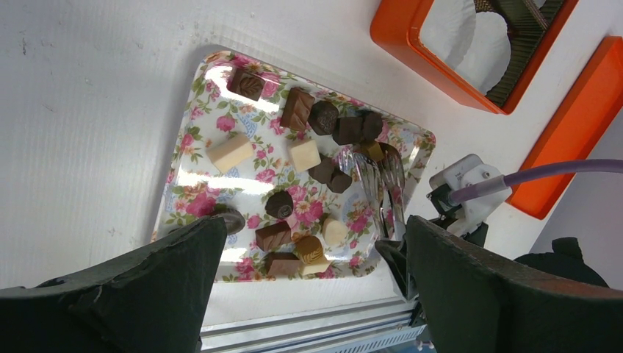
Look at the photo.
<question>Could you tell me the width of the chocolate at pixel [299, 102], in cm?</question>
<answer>~2.2 centimeters</answer>
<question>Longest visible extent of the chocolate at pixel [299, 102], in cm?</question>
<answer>~3.4 centimeters</answer>
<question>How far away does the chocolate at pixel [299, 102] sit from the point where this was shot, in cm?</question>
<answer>~28.3 centimeters</answer>
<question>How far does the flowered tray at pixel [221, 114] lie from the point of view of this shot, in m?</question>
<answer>~0.267 meters</answer>
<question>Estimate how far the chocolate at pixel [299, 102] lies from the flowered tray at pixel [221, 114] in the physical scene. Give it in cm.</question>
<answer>~6.8 centimeters</answer>
